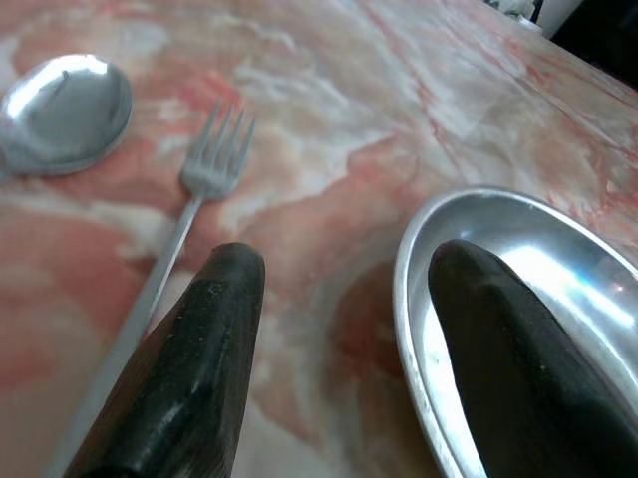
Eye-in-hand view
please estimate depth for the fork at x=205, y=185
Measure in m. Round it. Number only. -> 0.17
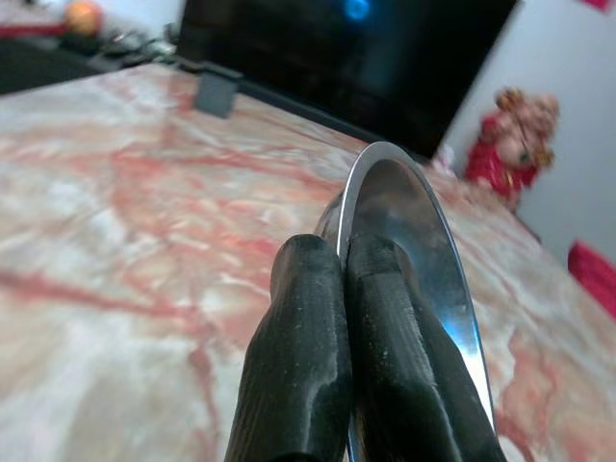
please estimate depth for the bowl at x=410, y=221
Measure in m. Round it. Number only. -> 0.21
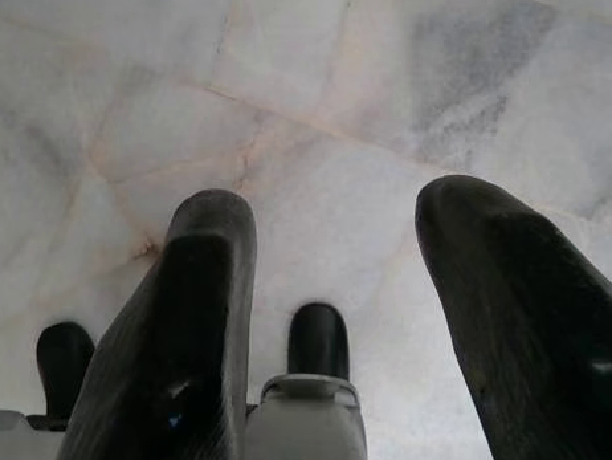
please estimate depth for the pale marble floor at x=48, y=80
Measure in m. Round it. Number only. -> 0.67
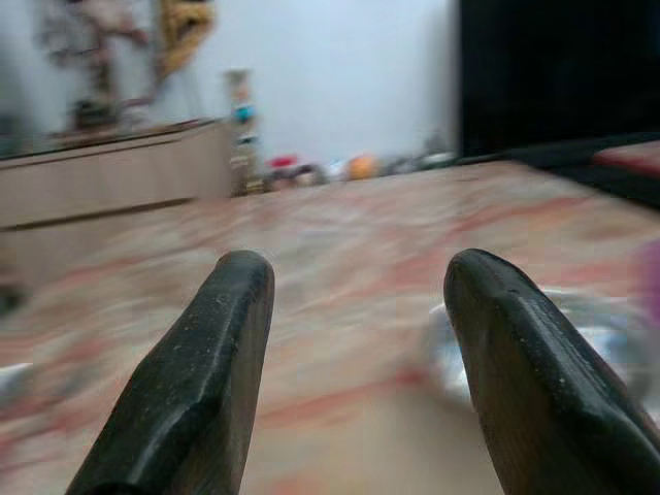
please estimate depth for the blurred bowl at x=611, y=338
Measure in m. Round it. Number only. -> 0.28
